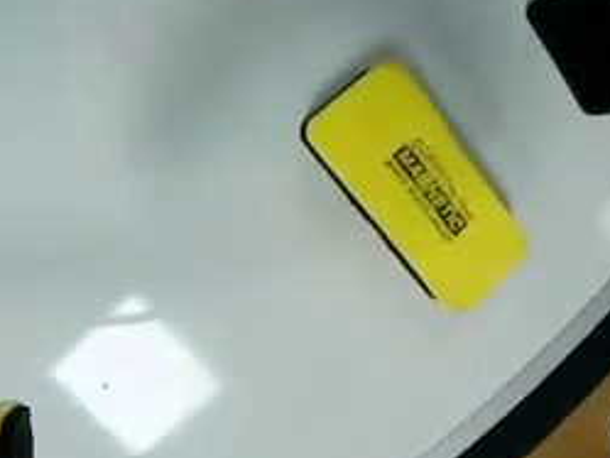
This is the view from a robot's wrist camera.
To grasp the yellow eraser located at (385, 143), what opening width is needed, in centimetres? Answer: About 5.0 centimetres.
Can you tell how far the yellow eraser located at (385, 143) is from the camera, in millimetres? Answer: About 207 millimetres.
